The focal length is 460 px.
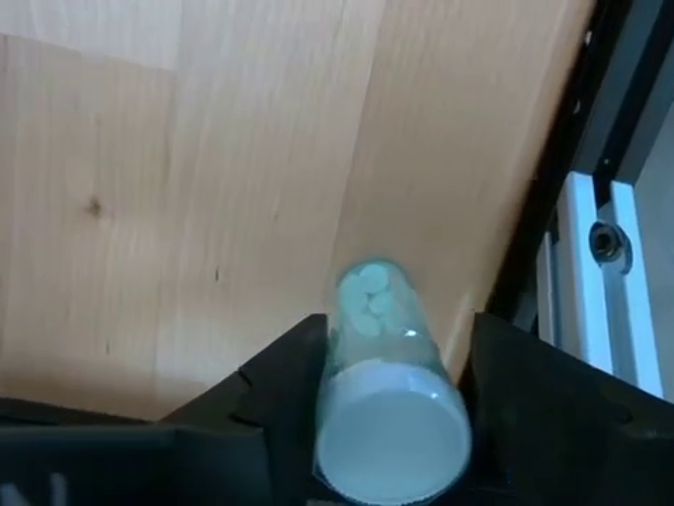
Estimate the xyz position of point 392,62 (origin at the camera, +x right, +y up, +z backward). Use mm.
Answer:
(14, 47, -112)

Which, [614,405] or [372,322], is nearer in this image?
[614,405]

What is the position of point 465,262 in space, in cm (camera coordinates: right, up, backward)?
(3.7, -0.3, -13.0)

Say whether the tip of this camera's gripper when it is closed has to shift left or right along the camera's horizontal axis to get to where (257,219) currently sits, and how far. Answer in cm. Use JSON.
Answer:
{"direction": "left", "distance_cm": 3.6}

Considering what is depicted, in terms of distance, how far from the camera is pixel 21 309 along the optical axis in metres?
0.137

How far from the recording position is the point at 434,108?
115mm

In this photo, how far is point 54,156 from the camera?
0.396ft

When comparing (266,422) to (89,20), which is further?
(89,20)

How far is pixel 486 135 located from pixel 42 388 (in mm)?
155

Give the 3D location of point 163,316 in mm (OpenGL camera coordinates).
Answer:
(-52, -19, -137)

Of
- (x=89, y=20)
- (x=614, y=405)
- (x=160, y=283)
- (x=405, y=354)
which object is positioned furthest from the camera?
(x=160, y=283)

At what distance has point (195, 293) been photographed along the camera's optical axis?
0.440 ft

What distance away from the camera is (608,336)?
0.101 m

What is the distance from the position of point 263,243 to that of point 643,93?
10.6 centimetres

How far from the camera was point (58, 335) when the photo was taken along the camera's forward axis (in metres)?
0.140

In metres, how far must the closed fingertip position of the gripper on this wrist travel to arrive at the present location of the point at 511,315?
0.046

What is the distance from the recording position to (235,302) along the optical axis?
0.443ft

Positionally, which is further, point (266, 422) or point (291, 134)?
point (291, 134)

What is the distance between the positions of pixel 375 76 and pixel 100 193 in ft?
0.259

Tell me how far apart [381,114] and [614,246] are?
6.8 centimetres

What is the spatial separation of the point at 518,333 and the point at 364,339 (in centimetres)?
3.0

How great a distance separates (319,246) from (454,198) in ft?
0.130

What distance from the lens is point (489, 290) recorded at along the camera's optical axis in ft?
0.438

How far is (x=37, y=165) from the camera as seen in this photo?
0.399ft

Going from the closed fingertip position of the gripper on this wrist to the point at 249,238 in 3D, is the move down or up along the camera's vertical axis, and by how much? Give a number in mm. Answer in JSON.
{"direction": "up", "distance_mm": 24}

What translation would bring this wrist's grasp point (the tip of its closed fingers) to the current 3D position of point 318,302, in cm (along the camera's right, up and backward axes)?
(-2.0, 0.5, -2.6)

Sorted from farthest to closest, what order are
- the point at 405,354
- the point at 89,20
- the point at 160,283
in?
the point at 160,283, the point at 89,20, the point at 405,354
